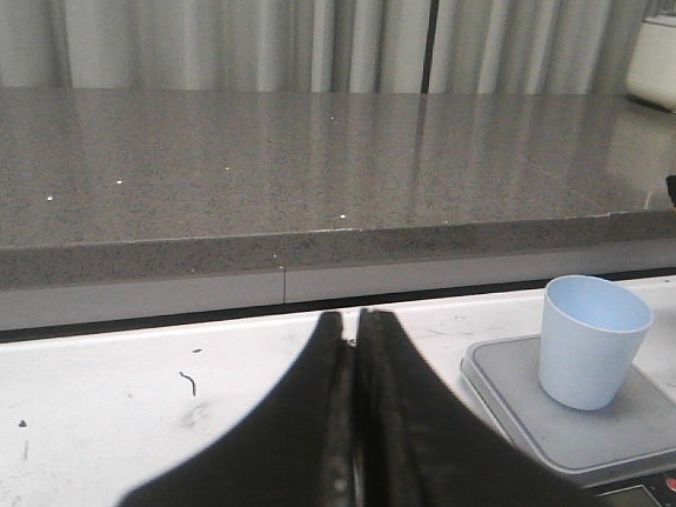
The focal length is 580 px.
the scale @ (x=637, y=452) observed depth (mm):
415
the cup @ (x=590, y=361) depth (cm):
41.8
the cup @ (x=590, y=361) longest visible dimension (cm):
10.2
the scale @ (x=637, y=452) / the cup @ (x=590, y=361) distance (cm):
7.1
